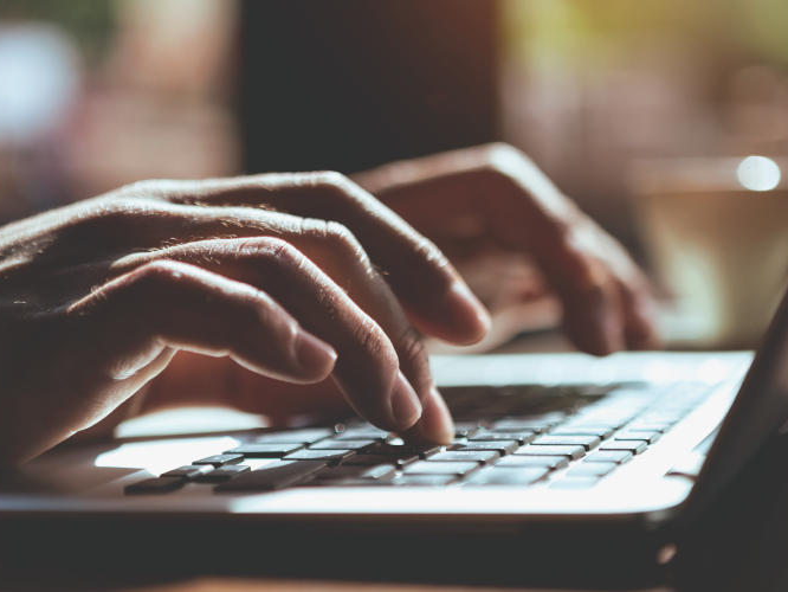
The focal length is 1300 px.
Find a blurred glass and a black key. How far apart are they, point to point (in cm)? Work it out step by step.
Blurred glass: pixel (728, 239), depth ≈ 64.3 cm
Black key: pixel (275, 476), depth ≈ 32.1 cm
Difference in the image plane ≈ 21.1 cm
Depth difference = 64.3 − 32.1 = 32.2 cm
Total distance = √(difference in the image plane² + depth difference²) = √(21.1² + 32.2²) = 38.5 cm
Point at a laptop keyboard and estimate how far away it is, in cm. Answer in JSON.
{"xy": [476, 449], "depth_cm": 34.3}
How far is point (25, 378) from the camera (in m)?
0.358
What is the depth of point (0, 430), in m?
0.359
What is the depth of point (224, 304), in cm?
33.7
